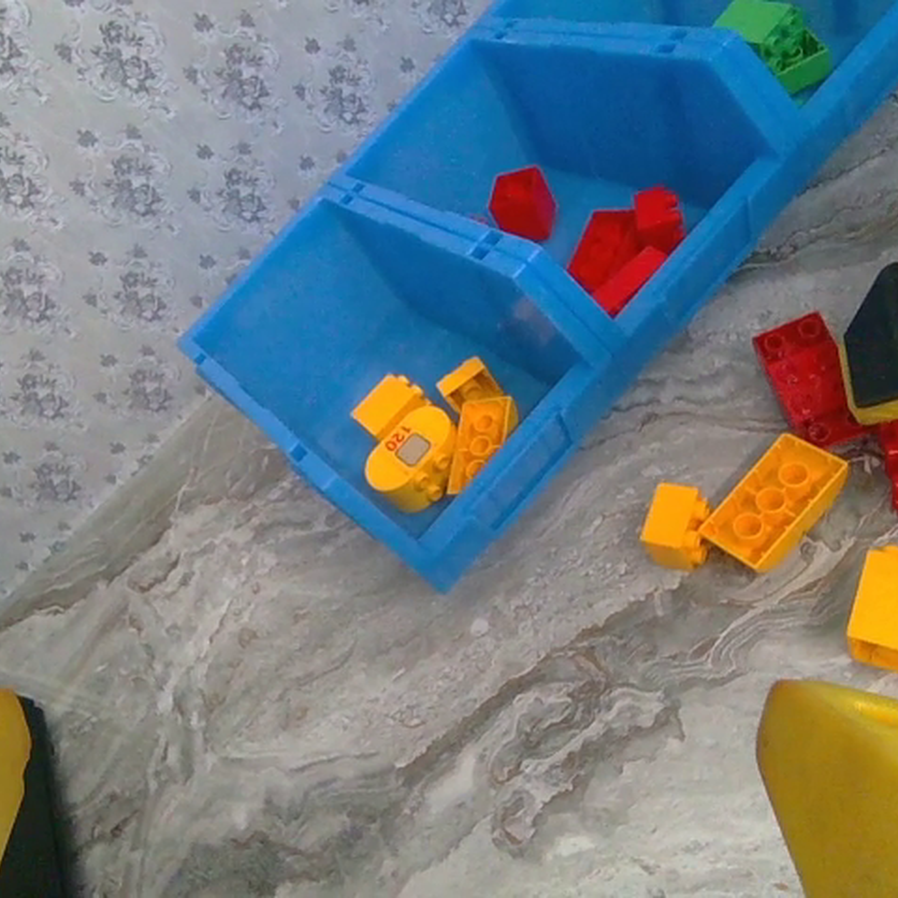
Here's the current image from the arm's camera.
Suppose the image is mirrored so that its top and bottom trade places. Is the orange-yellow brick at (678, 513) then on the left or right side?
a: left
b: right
b: right
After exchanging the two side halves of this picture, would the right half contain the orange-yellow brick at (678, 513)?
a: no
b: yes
a: no
